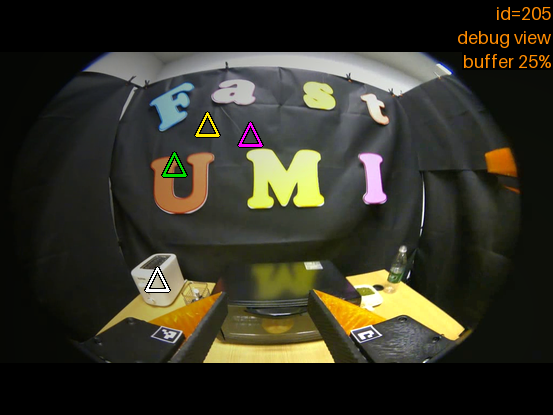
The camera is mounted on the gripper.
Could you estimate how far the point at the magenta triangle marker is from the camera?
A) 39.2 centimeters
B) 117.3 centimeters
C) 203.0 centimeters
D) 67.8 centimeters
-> D)
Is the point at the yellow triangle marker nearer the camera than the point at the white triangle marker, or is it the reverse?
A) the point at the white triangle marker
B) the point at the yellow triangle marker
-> A)
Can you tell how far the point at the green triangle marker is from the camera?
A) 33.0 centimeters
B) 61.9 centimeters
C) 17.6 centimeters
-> B)
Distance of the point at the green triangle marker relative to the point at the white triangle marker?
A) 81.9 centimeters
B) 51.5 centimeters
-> B)
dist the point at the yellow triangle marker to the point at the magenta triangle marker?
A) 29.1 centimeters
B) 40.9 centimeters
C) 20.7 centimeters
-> C)
